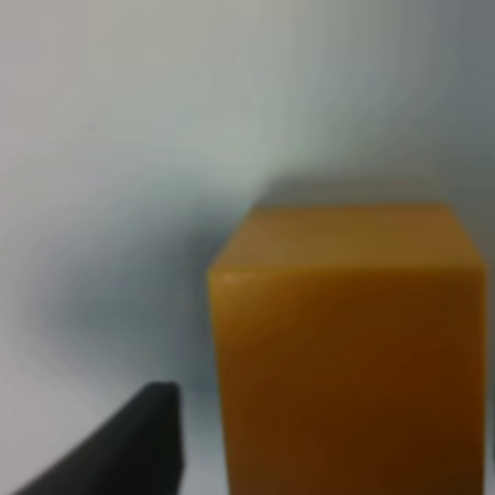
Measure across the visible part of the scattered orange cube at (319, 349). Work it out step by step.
Actual size ≈ 4.5 cm
Edges: (216, 349), (486, 349)
Apparent size = 486 − 216 = 270 px
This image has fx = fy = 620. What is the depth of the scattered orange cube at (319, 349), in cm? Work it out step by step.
Distance from the camera = focal length × actual size / apparent size = 620 × 4.5 / 270 = 10.3 cm
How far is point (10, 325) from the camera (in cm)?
14.0
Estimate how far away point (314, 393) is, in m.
0.106
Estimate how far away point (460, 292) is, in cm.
9.9
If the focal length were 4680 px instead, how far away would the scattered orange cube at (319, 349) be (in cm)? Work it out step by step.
Distance from the camera = focal length × actual size / apparent size = 4680 × 4.5 / 270 = 78.0 cm
